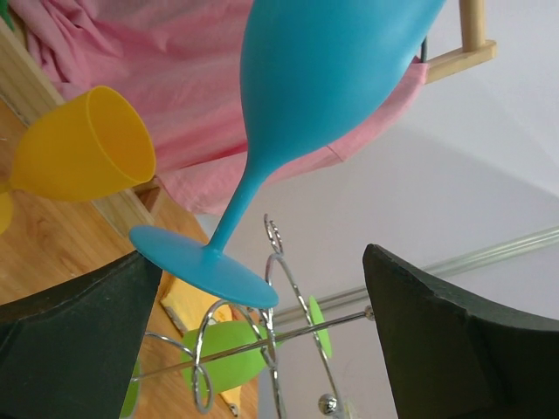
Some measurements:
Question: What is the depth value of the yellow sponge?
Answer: 56.4 centimeters.

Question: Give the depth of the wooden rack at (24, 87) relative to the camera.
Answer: Roughly 37.1 centimeters from the viewpoint.

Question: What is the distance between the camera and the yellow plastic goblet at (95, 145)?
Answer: 24.1 centimeters, roughly.

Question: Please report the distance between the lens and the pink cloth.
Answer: Around 52.1 centimeters.

